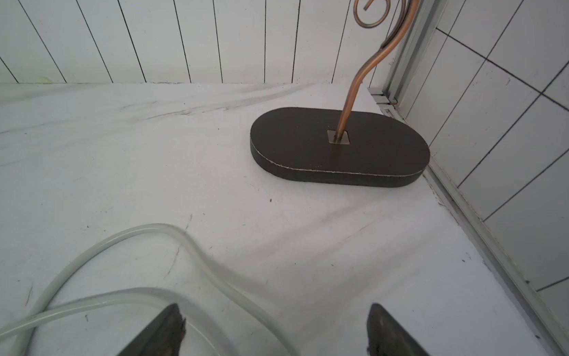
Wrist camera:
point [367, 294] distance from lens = 18.4 cm
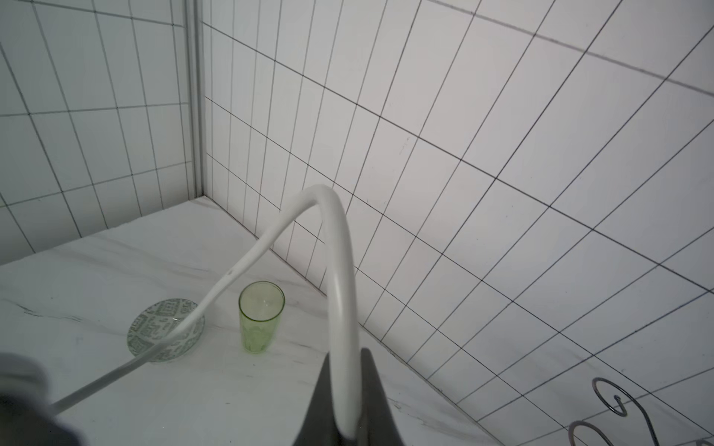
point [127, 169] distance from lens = 63.9 cm
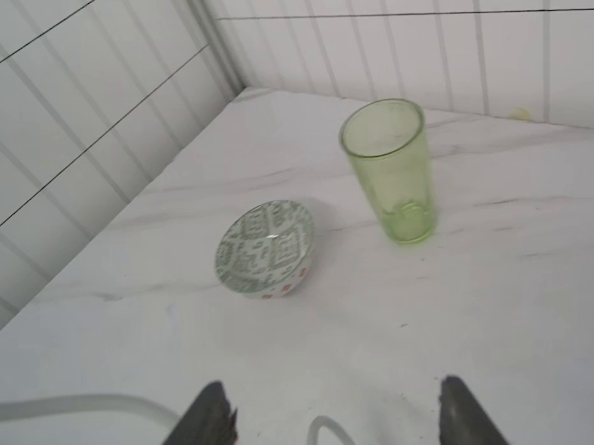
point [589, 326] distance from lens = 36.4 cm
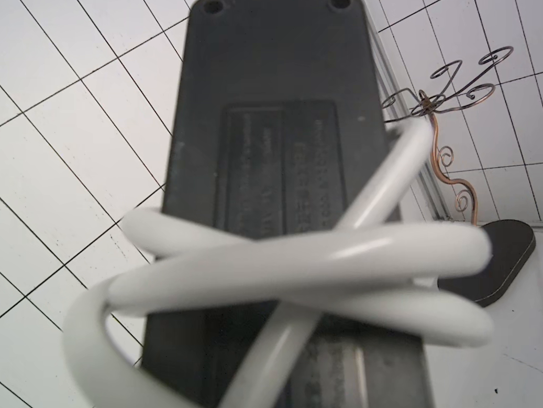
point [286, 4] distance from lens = 10.1 cm
